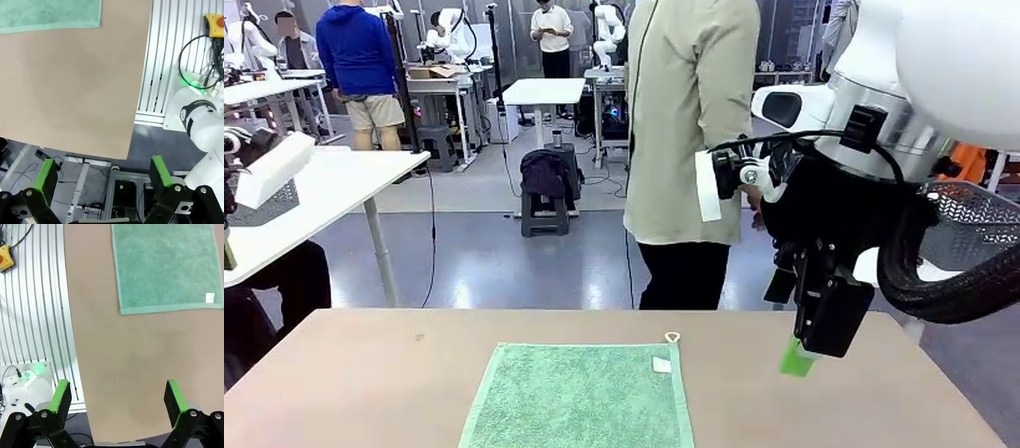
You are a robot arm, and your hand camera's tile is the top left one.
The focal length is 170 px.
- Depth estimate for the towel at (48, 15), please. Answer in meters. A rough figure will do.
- approximately 0.40m
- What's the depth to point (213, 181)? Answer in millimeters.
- approximately 308mm
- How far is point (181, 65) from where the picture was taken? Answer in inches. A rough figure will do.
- approximately 22in
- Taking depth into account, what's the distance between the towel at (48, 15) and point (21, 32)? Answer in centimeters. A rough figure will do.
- approximately 10cm
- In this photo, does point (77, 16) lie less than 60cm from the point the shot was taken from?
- yes
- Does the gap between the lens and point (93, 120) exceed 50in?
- no
